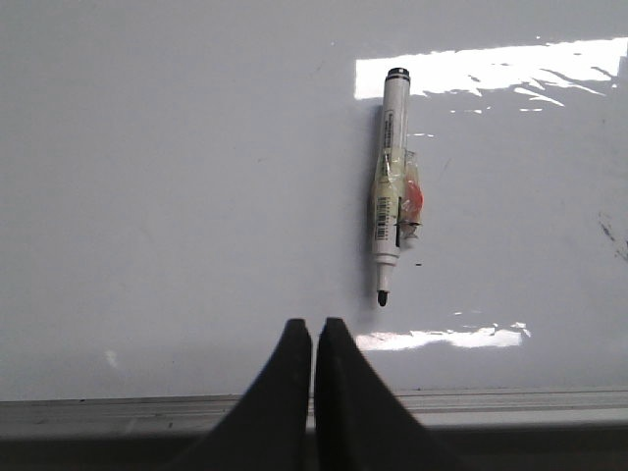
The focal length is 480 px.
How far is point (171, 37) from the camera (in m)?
0.313
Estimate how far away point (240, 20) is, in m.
0.318
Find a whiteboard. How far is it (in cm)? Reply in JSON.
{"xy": [177, 197], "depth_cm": 28.2}
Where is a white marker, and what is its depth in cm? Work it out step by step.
Position in the image: (390, 186)
Edge pixels: (384, 304), (395, 69)
Size in pixels = √((395 − 384)² + (304 − 69)²) = 235 px
Real size ≈ 13.5 cm
Distance = focal length × real size / size in pixels = 480 × 13.5 / 235 = 27.6 cm
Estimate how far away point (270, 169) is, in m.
0.289
